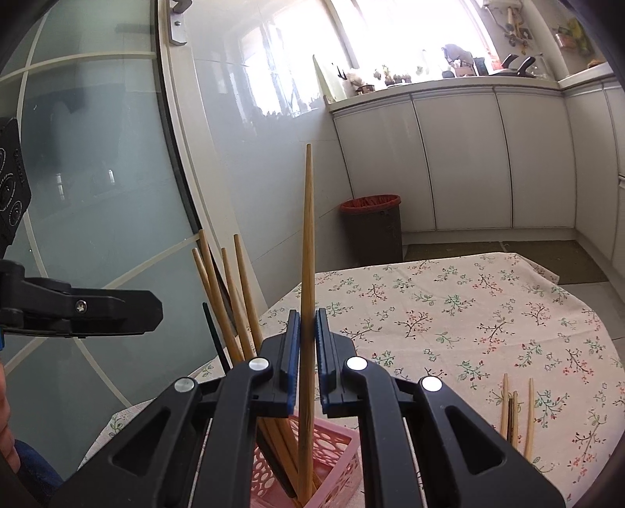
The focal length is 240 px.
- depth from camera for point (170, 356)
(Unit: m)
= 0.314
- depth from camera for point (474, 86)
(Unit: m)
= 0.629
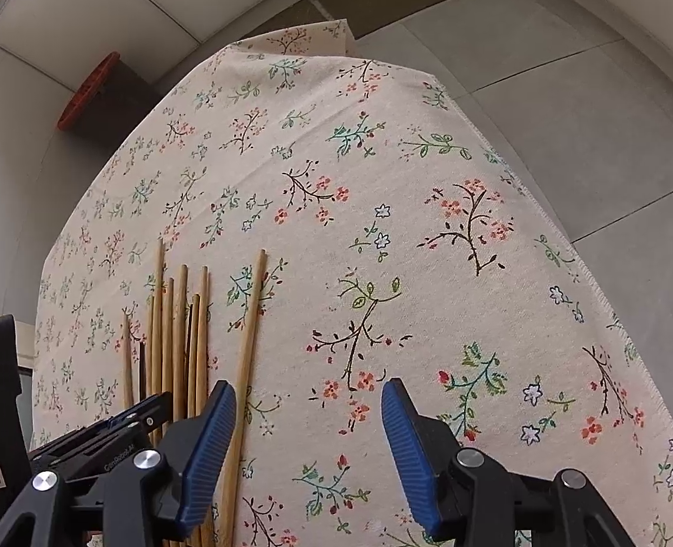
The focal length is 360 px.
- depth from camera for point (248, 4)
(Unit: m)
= 0.830
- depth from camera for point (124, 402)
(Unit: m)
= 0.257
